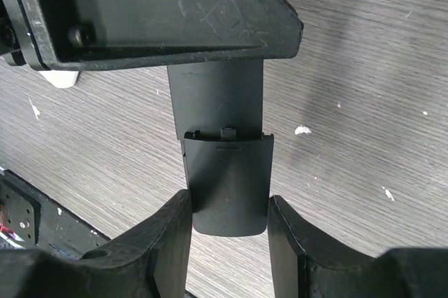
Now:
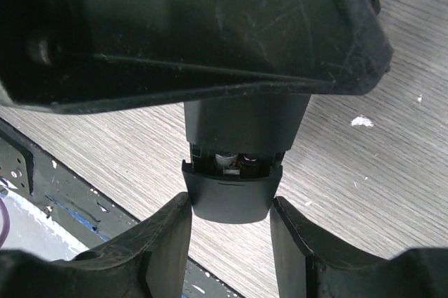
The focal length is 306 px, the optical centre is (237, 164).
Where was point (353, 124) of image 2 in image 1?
[296, 133]
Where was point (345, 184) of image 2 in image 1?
[300, 186]
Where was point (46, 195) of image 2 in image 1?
[49, 243]
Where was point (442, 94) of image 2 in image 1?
[352, 99]
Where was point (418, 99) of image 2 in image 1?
[338, 105]
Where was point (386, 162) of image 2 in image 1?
[327, 160]
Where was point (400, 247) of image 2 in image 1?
[356, 239]
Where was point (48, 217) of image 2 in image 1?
hidden
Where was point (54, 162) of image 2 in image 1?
[59, 209]
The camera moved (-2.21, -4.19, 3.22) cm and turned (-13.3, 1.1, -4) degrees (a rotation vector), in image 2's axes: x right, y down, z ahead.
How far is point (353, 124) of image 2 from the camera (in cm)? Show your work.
Same point in image 1: (296, 133)
Lens distortion: small
With the camera's turn undone = (296, 133) rotated by (13.3, -1.1, 4) degrees = (297, 63)
Disparity in y = 63 - 124 = -61 px
Pixels from centre = 63 - 164 = -101 px
Depth = (focal length * move down - pixels from centre * move ahead) / disparity = (306 * (-4.19) - (-101) * 3.22) / (-61) = (-1282.14 - (-325.22)) / (-61) = -956.92 / (-61) = 15.7 cm
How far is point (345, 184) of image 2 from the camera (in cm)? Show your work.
Same point in image 1: (300, 186)
Lens distortion: small
With the camera's turn undone = (300, 186) rotated by (13.3, -1.1, 4) degrees = (295, 119)
Disparity in y = 119 - 184 = -65 px
Pixels from centre = 119 - 164 = -45 px
Depth = (focal length * move down - pixels from centre * move ahead) / disparity = (306 * (-4.19) - (-45) * 3.22) / (-65) = (-1282.14 - (-144.9)) / (-65) = -1137.24 / (-65) = 17.5 cm
